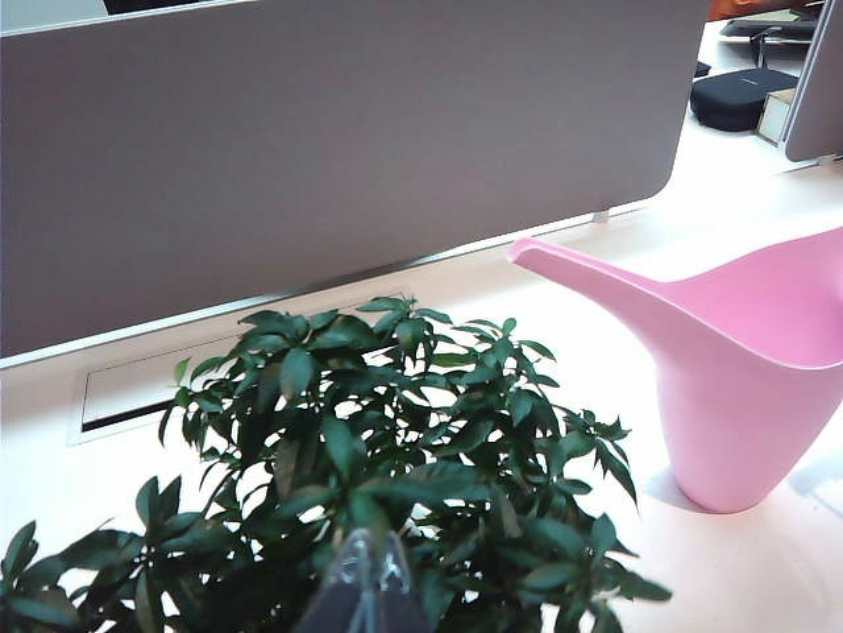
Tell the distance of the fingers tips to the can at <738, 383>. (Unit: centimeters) 36.9
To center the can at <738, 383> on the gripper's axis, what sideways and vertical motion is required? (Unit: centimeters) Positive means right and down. 20.9, 15.1
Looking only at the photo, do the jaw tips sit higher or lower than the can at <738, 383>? lower
